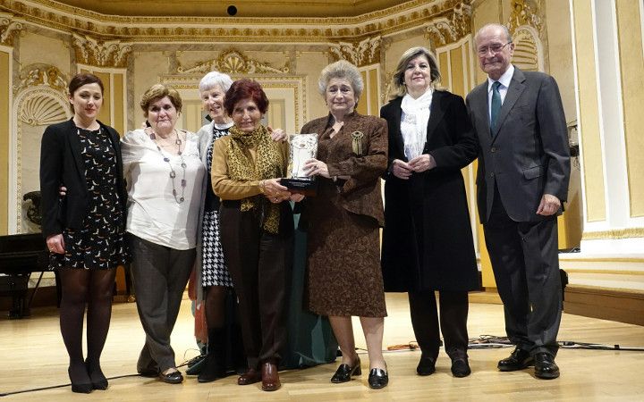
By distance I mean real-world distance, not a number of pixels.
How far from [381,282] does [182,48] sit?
7.88 m

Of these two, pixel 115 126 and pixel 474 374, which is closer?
pixel 474 374

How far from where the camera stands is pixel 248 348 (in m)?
2.90

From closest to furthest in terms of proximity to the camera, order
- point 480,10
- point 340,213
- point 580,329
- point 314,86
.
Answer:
point 340,213 < point 580,329 < point 480,10 < point 314,86

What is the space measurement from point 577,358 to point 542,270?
695 millimetres

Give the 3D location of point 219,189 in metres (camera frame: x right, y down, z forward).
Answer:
(-0.46, -0.05, 2.81)

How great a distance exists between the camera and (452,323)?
2.92 m

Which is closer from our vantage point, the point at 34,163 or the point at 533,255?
the point at 533,255

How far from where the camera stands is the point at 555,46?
682 cm

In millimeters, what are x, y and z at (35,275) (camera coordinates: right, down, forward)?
(-3884, 1012, 8516)

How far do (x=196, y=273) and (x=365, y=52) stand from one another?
737cm

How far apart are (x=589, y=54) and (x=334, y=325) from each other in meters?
3.58

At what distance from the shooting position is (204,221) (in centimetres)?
309

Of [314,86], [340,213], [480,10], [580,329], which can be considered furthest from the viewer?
[314,86]

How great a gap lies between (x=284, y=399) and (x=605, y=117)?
144 inches

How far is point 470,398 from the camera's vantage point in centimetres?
241

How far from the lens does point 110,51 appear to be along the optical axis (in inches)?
375

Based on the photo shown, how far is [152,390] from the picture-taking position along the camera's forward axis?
2844 mm

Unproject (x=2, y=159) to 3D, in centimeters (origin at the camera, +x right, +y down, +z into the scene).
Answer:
(-425, -55, 834)

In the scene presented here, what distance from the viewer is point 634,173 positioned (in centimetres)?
467

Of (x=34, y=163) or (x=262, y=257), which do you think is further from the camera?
(x=34, y=163)

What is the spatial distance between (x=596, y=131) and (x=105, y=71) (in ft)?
23.5

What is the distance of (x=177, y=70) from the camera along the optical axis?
9.72m
